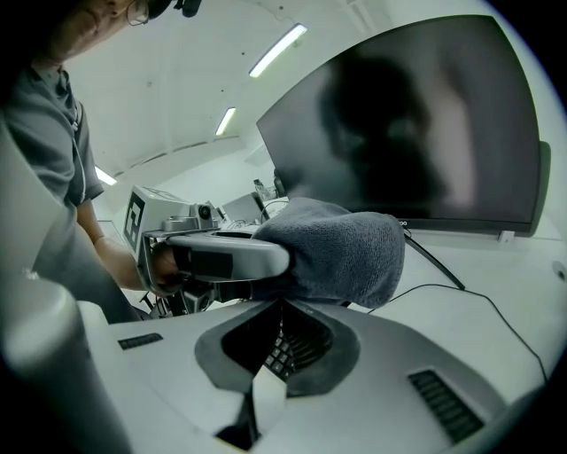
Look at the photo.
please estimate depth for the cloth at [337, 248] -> 3.7 in or so.
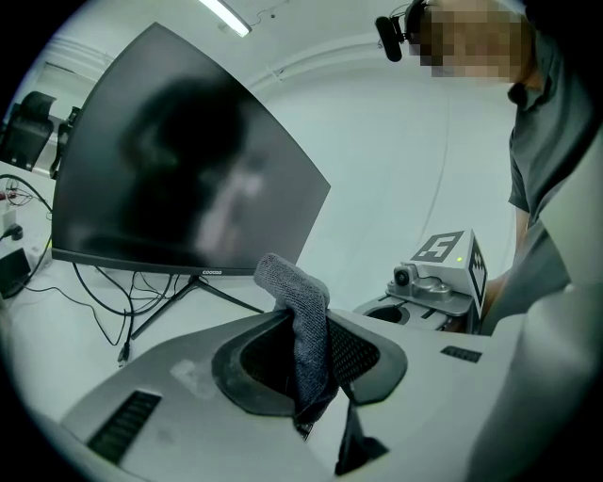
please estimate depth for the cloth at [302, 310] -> 3.4 in or so.
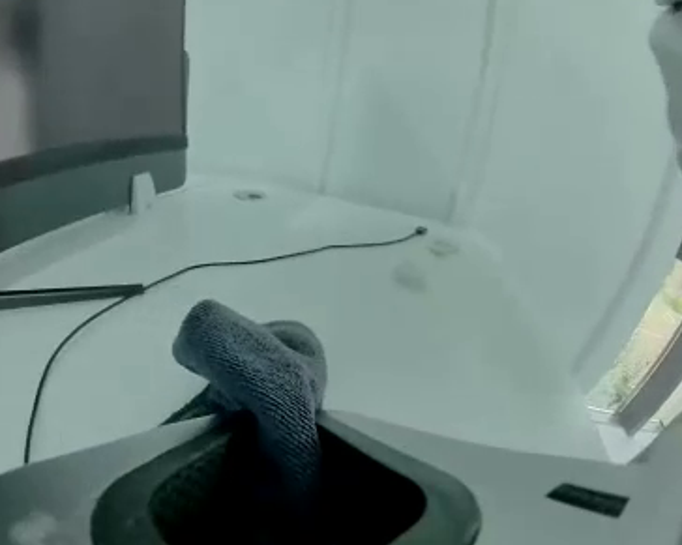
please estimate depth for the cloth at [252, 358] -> 3.8 in or so.
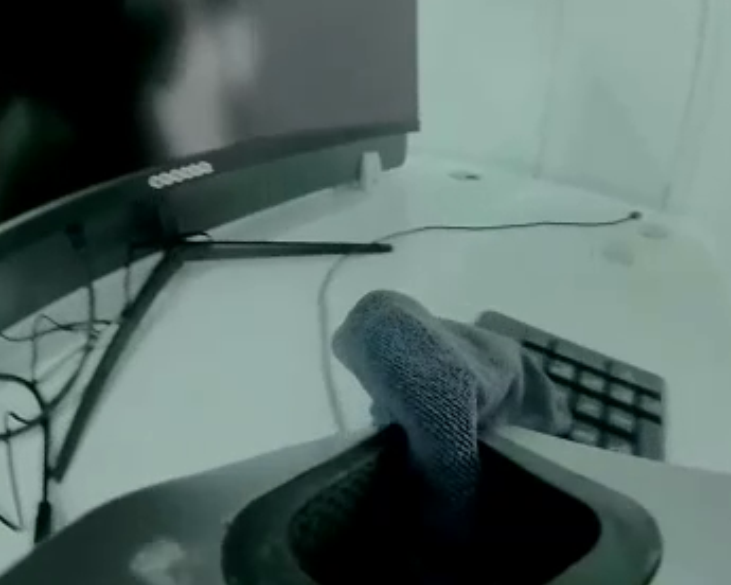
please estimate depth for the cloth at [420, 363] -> 3.9 in or so.
